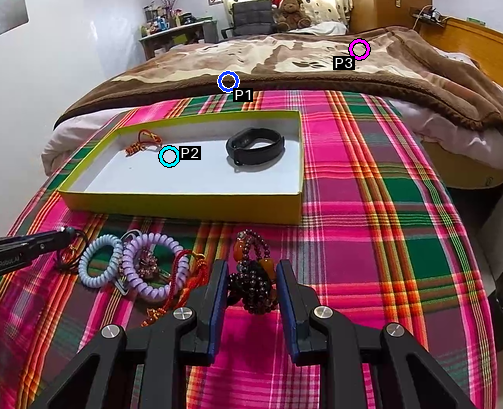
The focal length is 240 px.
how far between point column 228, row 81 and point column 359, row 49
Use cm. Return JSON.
{"result_cm": 104.7}

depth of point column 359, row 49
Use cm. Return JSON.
{"result_cm": 107.1}

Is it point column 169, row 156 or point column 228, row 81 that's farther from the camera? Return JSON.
{"result": "point column 228, row 81"}

